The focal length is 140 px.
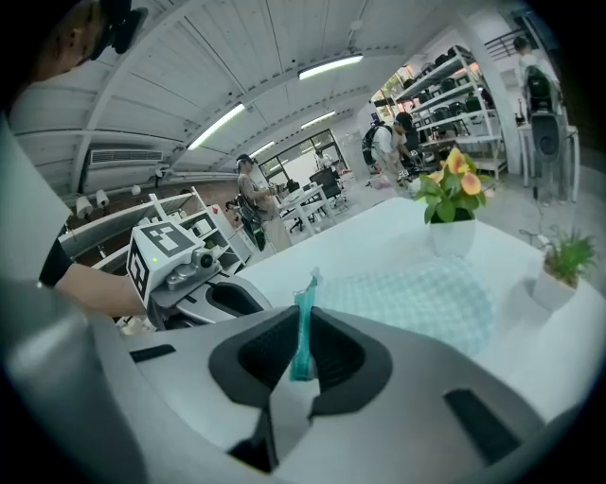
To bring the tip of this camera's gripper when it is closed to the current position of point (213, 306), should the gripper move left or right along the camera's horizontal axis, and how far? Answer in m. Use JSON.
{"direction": "left", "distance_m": 0.085}

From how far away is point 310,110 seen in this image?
130.49 inches

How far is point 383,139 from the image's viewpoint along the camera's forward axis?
1.424m

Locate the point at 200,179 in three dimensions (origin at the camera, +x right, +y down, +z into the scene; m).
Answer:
(-2.808, -1.608, 3.188)

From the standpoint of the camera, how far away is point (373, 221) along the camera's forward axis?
0.395m

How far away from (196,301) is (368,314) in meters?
0.214

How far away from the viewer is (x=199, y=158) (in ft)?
9.637

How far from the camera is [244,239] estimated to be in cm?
361.7

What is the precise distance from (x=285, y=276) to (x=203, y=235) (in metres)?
2.579

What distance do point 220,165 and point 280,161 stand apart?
6.827 ft

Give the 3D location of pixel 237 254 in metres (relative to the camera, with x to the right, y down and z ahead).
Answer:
(-1.451, 0.348, 2.903)

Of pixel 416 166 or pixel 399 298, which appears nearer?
pixel 399 298

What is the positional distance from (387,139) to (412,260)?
1.939m

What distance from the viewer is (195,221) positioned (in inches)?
95.28

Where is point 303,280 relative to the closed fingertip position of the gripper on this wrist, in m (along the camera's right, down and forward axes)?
(0.004, 0.043, 0.215)

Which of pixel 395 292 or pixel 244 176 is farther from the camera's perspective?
pixel 244 176

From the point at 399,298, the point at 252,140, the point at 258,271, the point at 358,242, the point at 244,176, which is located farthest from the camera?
the point at 252,140

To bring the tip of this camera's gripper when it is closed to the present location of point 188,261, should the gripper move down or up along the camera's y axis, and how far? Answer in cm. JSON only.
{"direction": "up", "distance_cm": 2.6}

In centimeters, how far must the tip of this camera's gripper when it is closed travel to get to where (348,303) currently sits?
13.8

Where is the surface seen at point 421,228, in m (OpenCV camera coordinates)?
(0.255, -0.023, 0.260)

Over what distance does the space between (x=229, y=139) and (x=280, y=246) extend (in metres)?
3.326

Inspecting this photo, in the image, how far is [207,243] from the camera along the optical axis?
8.359 ft

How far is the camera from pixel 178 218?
1.812 meters

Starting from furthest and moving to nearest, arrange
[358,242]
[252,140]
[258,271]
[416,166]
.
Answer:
[252,140]
[416,166]
[258,271]
[358,242]

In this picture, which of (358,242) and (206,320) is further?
(358,242)

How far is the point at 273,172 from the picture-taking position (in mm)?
4844

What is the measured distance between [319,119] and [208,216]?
410.2 centimetres
